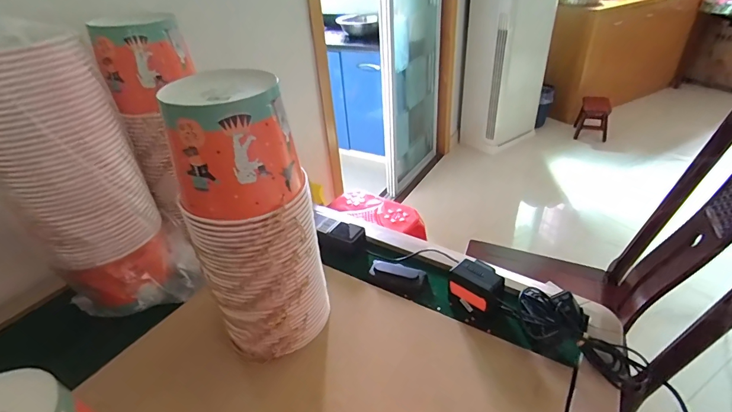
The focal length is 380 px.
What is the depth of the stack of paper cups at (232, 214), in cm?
50.8
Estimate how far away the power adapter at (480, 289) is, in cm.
62.1
